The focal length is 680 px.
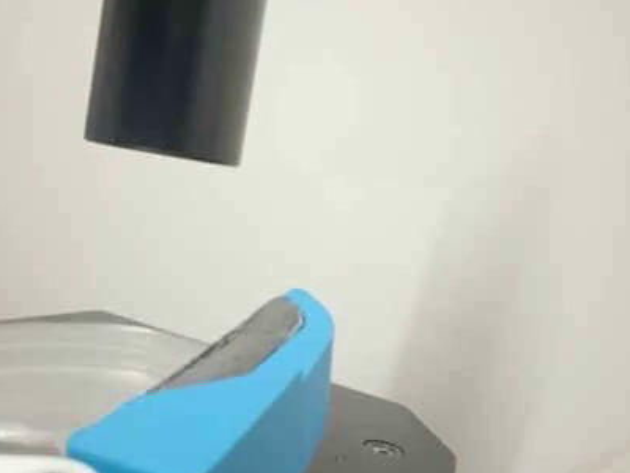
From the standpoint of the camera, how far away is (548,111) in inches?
14.98

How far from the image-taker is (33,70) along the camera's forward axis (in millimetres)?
526

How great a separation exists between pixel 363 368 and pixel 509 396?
89mm

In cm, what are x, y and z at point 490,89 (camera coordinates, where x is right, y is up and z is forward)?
(9.9, 8.4, 39.2)

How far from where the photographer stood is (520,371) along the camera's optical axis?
40.0 centimetres

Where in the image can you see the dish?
(16, 371)

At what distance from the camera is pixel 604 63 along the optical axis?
0.367 meters

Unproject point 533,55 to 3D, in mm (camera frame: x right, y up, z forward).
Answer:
(119, 99, 381)

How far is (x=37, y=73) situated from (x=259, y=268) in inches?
9.43

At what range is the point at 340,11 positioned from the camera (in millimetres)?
424

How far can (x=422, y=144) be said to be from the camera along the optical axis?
41.1cm

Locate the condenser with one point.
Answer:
(180, 18)

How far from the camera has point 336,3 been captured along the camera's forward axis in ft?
1.394

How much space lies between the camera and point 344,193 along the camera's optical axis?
1.420 ft

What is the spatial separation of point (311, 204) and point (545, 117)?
5.88 inches
